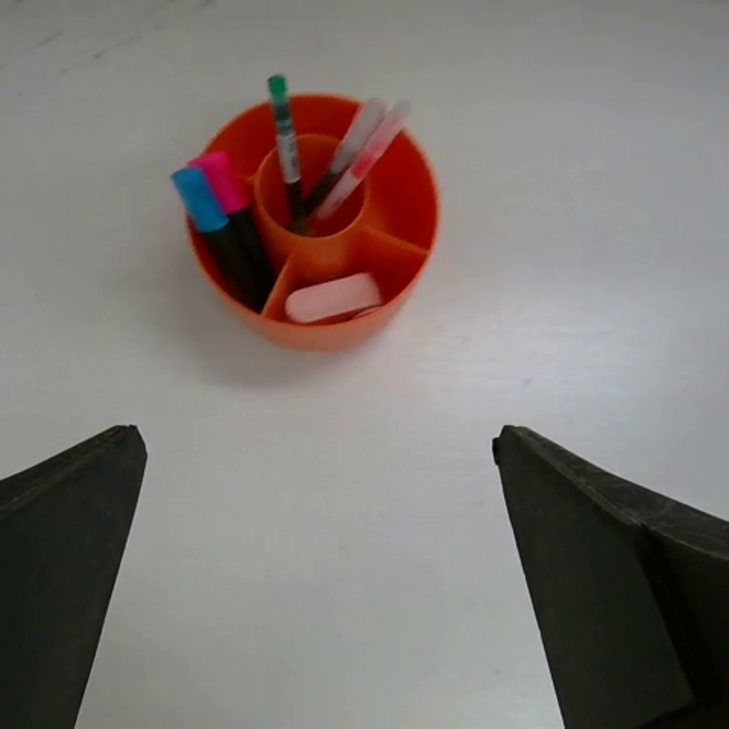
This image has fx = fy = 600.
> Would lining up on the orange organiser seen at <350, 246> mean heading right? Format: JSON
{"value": true}
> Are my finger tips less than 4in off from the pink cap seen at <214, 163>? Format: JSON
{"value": false}
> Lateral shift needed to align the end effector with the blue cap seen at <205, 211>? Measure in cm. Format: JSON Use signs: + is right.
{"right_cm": -7.0}
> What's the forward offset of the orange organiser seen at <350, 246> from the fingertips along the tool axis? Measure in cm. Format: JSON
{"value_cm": 19.0}
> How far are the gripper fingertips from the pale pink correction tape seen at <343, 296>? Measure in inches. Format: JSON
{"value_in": 8.8}
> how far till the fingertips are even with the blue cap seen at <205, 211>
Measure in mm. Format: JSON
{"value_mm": 198}
